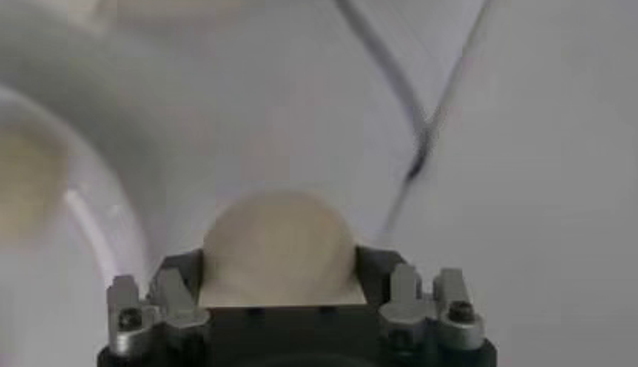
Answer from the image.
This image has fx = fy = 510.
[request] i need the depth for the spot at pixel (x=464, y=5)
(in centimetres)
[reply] Approximately 50.6 cm
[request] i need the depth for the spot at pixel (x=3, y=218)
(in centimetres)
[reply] Approximately 35.1 cm
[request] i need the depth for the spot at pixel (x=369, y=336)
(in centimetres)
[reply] Approximately 15.2 cm
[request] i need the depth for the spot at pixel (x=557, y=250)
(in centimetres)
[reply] Approximately 58.2 cm
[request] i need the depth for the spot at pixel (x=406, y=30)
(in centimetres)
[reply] Approximately 48.7 cm
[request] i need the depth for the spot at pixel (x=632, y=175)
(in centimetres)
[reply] Approximately 61.9 cm
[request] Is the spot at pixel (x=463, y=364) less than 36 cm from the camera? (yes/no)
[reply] Yes
